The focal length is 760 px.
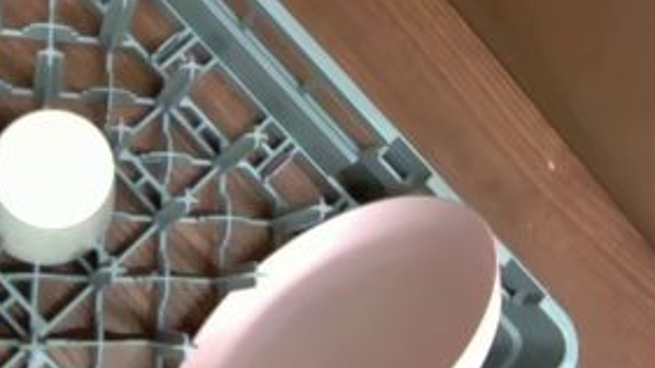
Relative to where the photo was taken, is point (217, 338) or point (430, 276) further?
point (217, 338)

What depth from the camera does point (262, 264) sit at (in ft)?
1.484

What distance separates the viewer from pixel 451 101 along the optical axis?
1.875 feet

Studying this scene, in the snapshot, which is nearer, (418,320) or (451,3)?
(418,320)

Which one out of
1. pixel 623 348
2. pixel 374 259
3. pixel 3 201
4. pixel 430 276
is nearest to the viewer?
pixel 3 201

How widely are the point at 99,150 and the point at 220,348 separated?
0.134 m

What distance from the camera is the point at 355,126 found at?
456 mm

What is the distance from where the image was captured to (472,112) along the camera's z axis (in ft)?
1.891

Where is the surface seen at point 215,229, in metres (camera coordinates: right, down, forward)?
(-0.071, 0.028, 0.472)

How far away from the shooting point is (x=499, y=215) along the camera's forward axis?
1.872ft

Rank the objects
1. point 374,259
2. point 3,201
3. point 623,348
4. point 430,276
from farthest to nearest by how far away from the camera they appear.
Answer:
point 623,348
point 374,259
point 430,276
point 3,201

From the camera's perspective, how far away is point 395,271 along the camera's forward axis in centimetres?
40.0

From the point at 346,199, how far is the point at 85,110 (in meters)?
0.177

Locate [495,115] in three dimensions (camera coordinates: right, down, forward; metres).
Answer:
(0.123, -0.052, 0.584)

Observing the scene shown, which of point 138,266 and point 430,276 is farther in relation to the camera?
point 138,266

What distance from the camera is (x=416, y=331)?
0.344 m

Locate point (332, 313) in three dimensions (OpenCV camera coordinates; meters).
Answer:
(0.001, 0.068, 0.404)

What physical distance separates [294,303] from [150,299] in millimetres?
92

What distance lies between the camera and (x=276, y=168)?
1.621 feet

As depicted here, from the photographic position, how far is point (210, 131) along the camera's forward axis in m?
0.482

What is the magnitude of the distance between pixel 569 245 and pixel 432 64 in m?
0.170

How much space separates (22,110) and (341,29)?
0.231m

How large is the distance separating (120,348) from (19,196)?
0.454ft
